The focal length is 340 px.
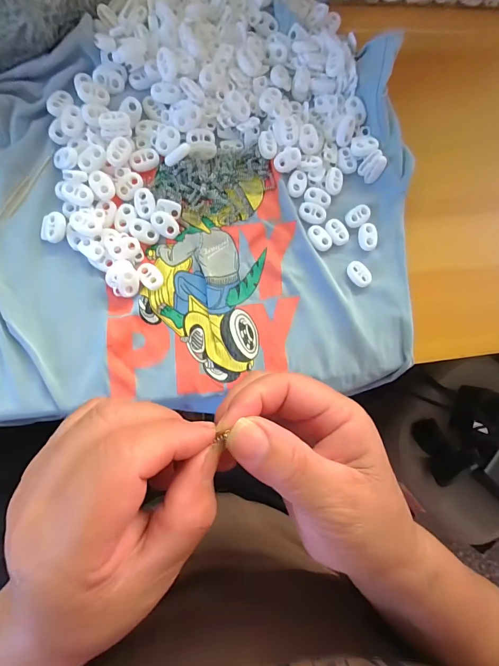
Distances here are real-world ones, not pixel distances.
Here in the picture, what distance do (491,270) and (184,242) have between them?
0.451m

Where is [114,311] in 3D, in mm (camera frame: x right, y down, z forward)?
(-100, -16, 249)

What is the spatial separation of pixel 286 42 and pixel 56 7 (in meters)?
0.171

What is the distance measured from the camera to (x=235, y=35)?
26.7cm

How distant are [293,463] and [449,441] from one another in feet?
1.558

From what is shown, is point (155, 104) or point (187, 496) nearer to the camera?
point (187, 496)

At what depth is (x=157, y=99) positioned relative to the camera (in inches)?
10.27

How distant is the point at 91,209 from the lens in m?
0.247

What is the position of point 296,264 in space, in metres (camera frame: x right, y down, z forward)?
(0.037, -0.054, 0.268)

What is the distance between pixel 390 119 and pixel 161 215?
0.199 m

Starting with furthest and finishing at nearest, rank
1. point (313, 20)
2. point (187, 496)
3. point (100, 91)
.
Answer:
point (313, 20)
point (100, 91)
point (187, 496)

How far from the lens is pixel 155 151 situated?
258 mm

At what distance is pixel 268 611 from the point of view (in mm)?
219

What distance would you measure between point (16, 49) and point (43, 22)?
26 mm

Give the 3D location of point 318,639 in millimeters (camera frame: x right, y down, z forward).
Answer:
(43, 190, 208)

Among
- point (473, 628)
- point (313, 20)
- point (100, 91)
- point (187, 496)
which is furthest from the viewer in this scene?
point (313, 20)

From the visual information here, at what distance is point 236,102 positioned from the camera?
26.3 centimetres

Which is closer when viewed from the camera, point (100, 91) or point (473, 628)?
point (473, 628)

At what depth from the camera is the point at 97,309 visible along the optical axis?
244 millimetres

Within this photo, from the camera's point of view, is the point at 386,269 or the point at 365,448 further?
the point at 386,269

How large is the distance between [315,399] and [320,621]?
0.168m

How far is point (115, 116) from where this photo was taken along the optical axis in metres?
0.249

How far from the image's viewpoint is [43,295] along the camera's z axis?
0.239 metres
